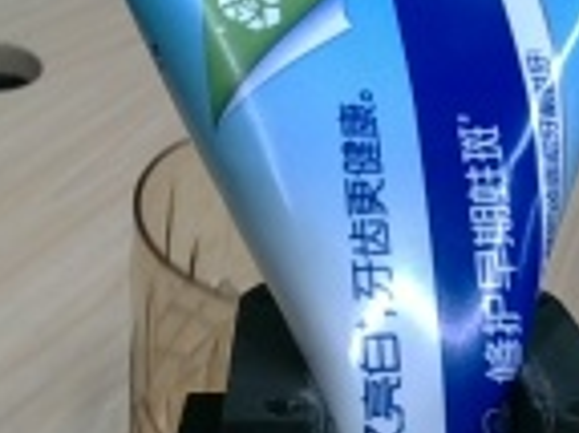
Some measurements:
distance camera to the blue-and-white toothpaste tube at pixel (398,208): 0.083 m
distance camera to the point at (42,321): 0.326 m
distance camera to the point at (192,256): 0.271 m
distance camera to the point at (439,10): 0.089 m
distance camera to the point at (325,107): 0.086 m
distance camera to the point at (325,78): 0.086 m
